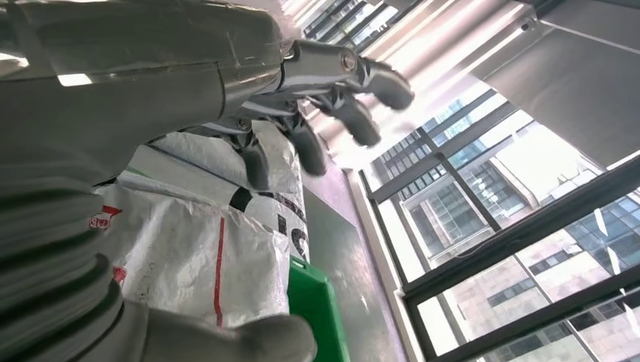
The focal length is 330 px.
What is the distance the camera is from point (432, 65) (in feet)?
12.15

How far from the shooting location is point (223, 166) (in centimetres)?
39.4

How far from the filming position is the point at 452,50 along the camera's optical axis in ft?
11.89

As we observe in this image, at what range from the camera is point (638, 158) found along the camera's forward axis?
7.652 ft

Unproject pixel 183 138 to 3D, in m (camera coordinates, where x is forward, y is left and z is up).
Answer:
(0.370, 0.157, 0.046)

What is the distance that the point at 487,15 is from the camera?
348.9 centimetres

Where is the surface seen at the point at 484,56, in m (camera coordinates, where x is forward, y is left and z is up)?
(3.591, -1.821, 1.358)

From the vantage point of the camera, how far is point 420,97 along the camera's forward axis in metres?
3.82

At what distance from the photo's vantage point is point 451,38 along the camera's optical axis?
3623 millimetres

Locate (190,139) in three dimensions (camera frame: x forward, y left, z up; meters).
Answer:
(0.373, 0.149, 0.045)

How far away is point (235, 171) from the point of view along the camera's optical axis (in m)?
0.40

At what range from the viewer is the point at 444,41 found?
3.65 meters
